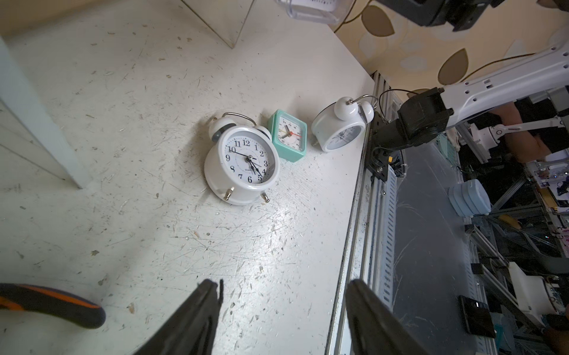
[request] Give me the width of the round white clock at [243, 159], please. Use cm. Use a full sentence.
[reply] For the round white clock at [243, 159], the width is 8.8 cm.
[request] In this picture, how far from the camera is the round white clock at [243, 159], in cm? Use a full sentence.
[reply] The distance from the camera to the round white clock at [243, 159] comes out to 23.6 cm.
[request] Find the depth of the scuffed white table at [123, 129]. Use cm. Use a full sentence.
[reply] Judging by eye, the scuffed white table at [123, 129] is 20.9 cm from the camera.
